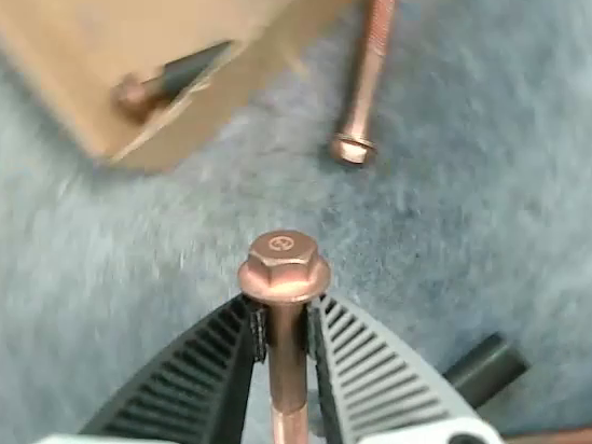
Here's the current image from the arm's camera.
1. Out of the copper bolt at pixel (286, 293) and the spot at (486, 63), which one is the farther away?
the spot at (486, 63)
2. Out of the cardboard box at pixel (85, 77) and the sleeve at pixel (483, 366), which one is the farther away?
the cardboard box
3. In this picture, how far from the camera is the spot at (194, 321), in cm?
around 22.5 centimeters
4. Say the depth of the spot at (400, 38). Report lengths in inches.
around 8.3 inches
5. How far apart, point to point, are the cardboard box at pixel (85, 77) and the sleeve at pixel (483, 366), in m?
around 0.216 meters
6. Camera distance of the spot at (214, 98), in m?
around 0.189 meters
